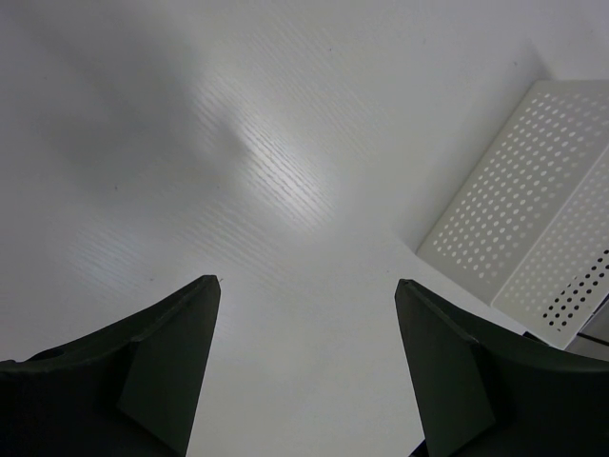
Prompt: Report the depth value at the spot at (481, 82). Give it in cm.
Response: ~33 centimetres

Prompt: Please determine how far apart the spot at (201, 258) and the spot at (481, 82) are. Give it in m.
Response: ~0.29 metres

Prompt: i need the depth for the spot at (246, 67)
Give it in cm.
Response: ~26 centimetres

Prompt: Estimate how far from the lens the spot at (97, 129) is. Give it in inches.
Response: ~10 inches

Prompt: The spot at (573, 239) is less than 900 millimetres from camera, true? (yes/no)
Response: yes

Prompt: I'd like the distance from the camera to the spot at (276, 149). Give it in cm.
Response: ~29 centimetres

